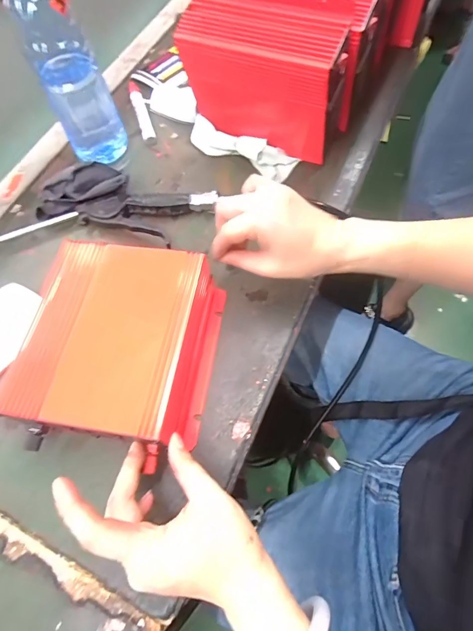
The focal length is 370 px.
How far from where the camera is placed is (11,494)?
12.79 inches

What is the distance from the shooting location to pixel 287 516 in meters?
0.47

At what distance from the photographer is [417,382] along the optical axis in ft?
1.59

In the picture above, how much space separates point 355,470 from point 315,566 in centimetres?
11.8

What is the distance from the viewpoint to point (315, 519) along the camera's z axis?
0.45 metres

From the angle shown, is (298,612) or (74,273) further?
(74,273)

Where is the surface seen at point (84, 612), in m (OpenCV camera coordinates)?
(-0.117, 0.227, 0.283)

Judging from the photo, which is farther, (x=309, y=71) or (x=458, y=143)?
(x=458, y=143)

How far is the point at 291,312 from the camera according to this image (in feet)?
1.26

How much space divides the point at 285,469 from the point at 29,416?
2.638 feet

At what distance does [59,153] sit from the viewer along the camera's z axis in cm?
49.8

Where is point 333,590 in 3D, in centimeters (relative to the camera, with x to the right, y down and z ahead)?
(10.6, 30.3, 40.6)

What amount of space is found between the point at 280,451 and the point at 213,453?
731 millimetres

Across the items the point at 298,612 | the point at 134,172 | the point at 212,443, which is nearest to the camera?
the point at 298,612

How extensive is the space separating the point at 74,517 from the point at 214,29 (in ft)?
1.44

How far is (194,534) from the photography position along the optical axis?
0.826 ft

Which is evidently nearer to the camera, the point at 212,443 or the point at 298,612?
the point at 298,612

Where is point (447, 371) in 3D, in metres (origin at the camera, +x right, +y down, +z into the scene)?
(0.276, 0.073, 0.482)

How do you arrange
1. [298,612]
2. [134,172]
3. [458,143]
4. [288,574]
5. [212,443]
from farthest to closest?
[458,143], [134,172], [288,574], [212,443], [298,612]

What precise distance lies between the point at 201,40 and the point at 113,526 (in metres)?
0.43

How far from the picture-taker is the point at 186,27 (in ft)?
1.22

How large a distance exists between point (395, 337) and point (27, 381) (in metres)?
0.49

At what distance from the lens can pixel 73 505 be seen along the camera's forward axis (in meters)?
0.23
